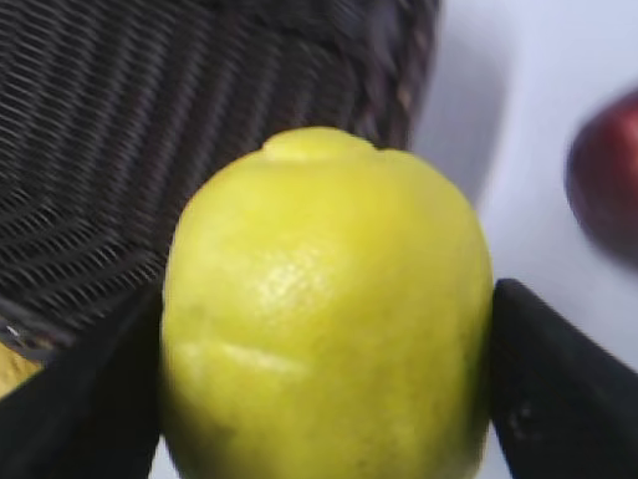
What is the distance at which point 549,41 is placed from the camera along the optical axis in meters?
0.265

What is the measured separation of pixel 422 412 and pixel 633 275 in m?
0.206

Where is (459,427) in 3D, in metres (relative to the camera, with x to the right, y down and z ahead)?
(0.022, 0.030, 0.099)

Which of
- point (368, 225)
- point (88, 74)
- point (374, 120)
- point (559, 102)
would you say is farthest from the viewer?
point (88, 74)

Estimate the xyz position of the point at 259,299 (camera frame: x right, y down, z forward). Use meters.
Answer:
(-0.008, 0.008, 0.087)

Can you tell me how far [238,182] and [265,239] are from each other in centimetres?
1.4

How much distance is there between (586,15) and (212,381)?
0.804 feet

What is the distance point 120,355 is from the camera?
97 mm

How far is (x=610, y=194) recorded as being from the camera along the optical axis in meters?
0.202

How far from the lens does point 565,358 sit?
8.8cm

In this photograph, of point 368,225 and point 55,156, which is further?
point 55,156

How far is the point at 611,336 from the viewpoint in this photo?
0.866 feet

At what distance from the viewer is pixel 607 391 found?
81 mm

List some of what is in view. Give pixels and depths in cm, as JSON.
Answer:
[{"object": "lemon", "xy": [328, 336], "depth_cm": 8.6}]

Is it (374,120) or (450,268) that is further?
(374,120)

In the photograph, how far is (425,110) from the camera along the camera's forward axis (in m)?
0.282

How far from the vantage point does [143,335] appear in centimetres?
10.5

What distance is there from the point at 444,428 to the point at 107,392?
51 millimetres
